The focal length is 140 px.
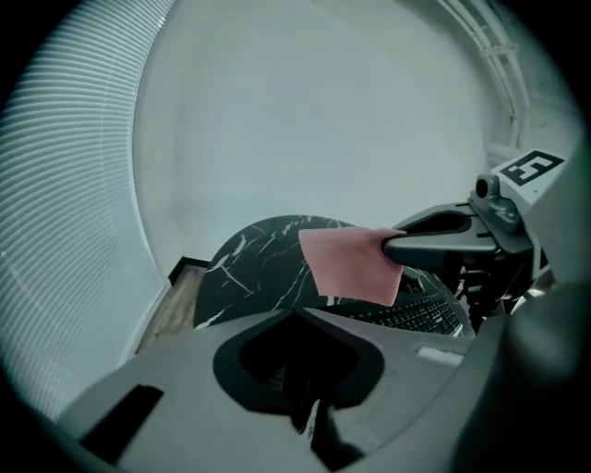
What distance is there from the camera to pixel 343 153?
0.717 meters

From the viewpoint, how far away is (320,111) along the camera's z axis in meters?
0.592

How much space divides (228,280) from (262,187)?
67.8 centimetres

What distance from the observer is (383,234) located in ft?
0.412

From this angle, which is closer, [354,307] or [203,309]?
[203,309]

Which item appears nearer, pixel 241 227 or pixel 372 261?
pixel 372 261

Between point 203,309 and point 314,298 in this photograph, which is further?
point 314,298

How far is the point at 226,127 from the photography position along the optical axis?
0.599m

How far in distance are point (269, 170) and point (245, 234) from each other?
1.744ft

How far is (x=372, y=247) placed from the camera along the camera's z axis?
0.136m

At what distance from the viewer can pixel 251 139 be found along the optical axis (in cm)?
64.7

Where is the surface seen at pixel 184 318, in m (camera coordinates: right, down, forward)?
(-0.706, 0.518, 0.681)

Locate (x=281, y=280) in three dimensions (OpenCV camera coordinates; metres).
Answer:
(-0.026, 0.082, 0.260)

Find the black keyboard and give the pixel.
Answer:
(417,315)

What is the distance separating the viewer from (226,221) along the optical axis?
0.876m

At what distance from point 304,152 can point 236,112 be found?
43.4 cm

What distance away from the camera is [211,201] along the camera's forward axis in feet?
2.632

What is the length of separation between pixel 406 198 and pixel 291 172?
88.4 centimetres
